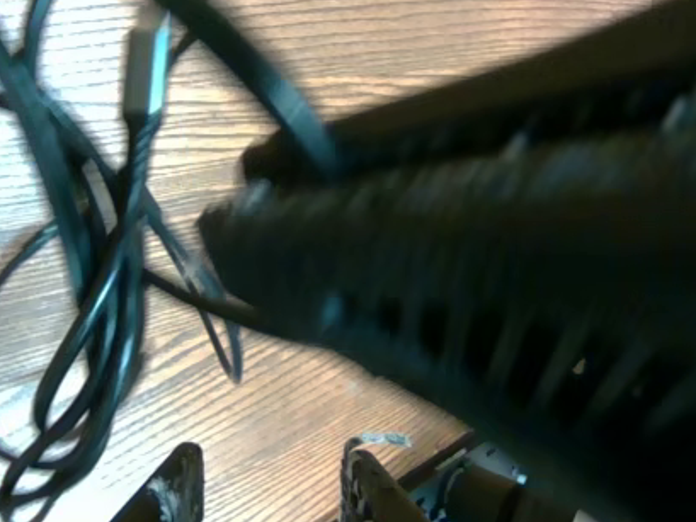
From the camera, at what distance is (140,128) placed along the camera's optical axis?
0.420 ft

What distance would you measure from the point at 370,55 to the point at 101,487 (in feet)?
1.288

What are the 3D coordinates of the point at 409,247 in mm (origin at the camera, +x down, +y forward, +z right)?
(-1, 48, 5)

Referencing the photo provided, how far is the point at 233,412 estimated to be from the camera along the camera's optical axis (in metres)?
0.403

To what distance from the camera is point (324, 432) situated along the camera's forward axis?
1.522 feet

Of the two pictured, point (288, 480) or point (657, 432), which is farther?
point (288, 480)

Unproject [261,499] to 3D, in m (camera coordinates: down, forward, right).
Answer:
(0.187, 0.423, -0.068)

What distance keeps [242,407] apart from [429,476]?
0.699ft

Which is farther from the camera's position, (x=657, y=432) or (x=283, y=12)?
(x=283, y=12)

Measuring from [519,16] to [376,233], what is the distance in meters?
0.656

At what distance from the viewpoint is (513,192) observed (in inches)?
1.66

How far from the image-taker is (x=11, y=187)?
295mm

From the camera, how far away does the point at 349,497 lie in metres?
0.085

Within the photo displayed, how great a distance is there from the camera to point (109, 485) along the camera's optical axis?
0.341 metres

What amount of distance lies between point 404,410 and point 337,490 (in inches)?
3.91

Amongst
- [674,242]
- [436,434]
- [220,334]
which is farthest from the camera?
[436,434]

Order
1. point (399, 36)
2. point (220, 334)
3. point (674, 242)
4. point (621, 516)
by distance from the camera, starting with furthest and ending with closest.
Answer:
1. point (399, 36)
2. point (220, 334)
3. point (621, 516)
4. point (674, 242)

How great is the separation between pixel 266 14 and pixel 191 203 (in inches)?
6.02

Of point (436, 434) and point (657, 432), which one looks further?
point (436, 434)

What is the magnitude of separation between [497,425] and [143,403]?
1.112 feet

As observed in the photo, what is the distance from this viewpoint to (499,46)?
60.1cm

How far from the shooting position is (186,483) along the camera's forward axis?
0.075 m

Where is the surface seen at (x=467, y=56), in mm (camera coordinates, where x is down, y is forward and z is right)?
(-200, 565, 115)
